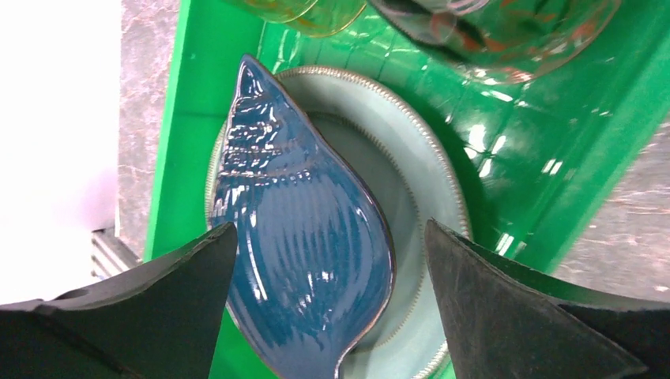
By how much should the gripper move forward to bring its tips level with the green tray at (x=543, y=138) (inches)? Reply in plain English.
The forward distance from the fingertips along the gripper's axis to the green tray at (x=543, y=138) is 1.5in.

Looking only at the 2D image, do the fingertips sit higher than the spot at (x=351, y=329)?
Yes.

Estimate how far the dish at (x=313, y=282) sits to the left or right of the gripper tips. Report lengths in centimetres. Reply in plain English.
The arm's lateral step to align the jaws with the dish at (x=313, y=282) is 1.0cm left.

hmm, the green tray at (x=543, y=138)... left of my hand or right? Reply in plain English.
In the photo, the green tray at (x=543, y=138) is found to the right of the gripper.

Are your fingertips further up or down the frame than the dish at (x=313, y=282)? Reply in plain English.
The fingertips are further up in the frame.

